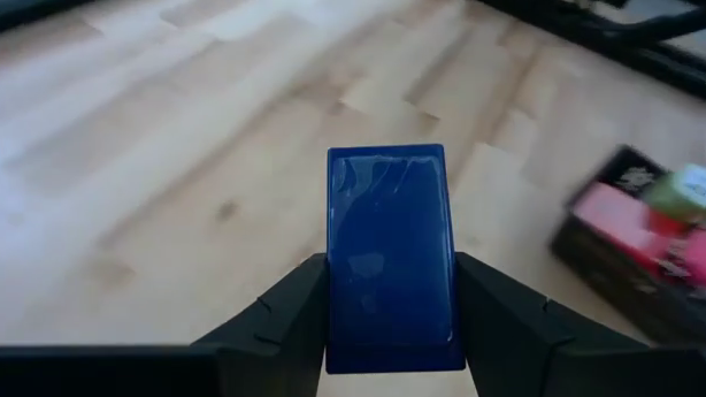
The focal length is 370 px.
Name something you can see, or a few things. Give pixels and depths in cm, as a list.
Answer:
- dark blue block [392,258]: 8.5 cm

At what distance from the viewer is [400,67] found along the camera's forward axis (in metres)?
0.409

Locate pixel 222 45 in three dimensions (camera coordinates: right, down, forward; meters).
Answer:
(-0.133, -0.156, 0.381)

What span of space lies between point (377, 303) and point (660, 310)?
0.818ft

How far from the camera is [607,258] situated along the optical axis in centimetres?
24.2

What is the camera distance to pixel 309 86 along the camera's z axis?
1.182ft

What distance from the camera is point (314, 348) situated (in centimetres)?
7.8

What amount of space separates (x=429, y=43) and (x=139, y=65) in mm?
315

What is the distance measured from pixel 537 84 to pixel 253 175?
350 mm

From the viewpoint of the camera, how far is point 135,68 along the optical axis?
0.333m

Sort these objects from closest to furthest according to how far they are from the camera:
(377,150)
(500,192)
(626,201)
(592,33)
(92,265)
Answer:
(377,150)
(92,265)
(626,201)
(500,192)
(592,33)

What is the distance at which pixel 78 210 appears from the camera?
0.240 m

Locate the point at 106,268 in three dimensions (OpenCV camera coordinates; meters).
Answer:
(-0.146, 0.042, 0.220)

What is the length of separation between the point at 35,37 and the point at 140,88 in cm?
11.9

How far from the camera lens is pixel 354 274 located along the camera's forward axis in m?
0.084

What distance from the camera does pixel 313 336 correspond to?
0.078 meters

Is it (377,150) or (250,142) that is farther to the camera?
(250,142)

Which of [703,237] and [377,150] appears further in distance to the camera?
[703,237]
